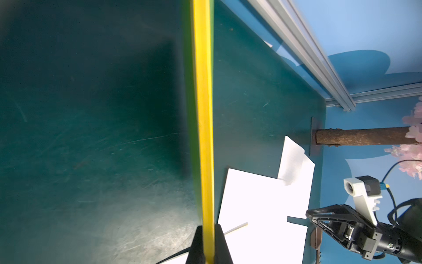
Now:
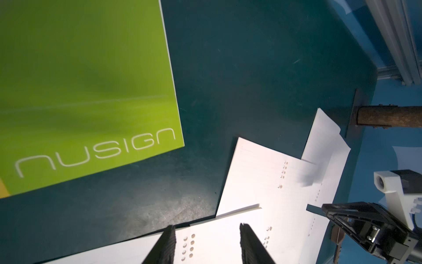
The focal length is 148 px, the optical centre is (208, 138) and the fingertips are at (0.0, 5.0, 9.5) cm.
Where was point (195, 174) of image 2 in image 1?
[197, 203]
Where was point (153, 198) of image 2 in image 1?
[166, 228]
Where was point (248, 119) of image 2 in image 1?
[234, 152]
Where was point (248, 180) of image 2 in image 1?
[239, 202]
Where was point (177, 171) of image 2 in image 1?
[184, 202]
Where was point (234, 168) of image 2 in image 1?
[227, 193]
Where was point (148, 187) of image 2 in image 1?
[162, 219]
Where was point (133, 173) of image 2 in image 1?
[151, 208]
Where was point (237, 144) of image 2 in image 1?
[227, 174]
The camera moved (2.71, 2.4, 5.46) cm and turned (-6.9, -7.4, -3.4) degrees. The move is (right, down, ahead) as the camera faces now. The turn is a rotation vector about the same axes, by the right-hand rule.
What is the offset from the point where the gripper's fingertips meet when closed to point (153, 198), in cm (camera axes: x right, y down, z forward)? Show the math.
Same point in image 1: (166, 228)
Lens distortion: small
Corrected for the turn = (166, 228) rotated by (6.9, 7.4, 3.4) degrees = (184, 201)
Parallax in x = 184 − 153 = 31 px
Pixels from centre = 184 − 208 = -24 px
Depth = (focal length × move right − pixels from centre × move ahead) ÷ parallax = (148 × 2.71 − (-24) × 5.46) ÷ 31 = (401.08 − (-131.04)) ÷ 31 = 532.12 ÷ 31 = 17.2 cm
Right of the camera ≈ -6.4 cm
Down from the camera ≈ 6.5 cm
Offset = (right, down, depth) − fingertips = (-6.4, 6.5, 17.2) − (0.0, 5.0, 9.5) = (-6.4, 1.5, 7.7) cm
Between the fingers? no
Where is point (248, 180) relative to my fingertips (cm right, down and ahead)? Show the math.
Same point in image 1: (239, 202)
Lens distortion: small
Corrected for the turn = (239, 202) rotated by (6.9, 7.4, 3.4) degrees = (254, 186)
Parallax in x = 254 − 248 = 6 px, too small to triangulate
Estimated depth ≈ 25.2 cm
Right of the camera ≈ 6.8 cm
Down from the camera ≈ 6.7 cm
Offset = (right, down, depth) − fingertips = (6.8, 6.7, 25.2) − (0.0, 5.0, 9.5) = (6.8, 1.7, 15.7) cm
Between the fingers? no
